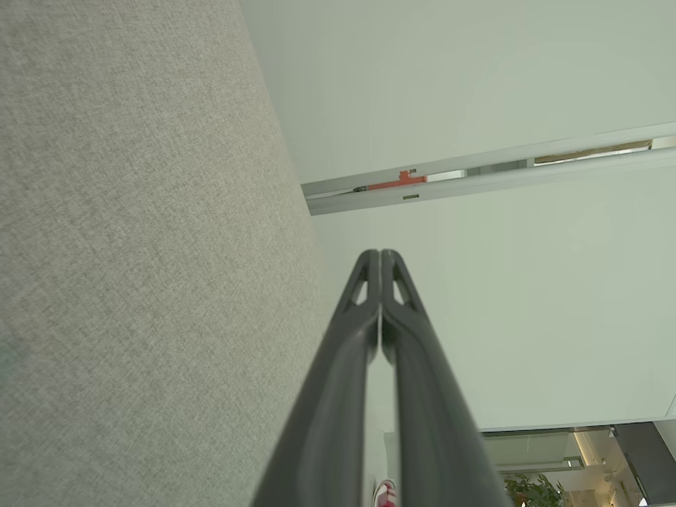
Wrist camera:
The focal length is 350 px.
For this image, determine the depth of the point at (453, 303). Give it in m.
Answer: About 0.876 m from the camera.
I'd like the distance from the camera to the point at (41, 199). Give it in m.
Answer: Estimated at 0.144 m.
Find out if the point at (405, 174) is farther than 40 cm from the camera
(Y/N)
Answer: Y
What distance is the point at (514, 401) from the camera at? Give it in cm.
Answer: Close to 105.1 cm.
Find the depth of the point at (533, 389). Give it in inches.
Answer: Close to 39.6 in.
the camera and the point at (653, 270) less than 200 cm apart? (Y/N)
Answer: Y
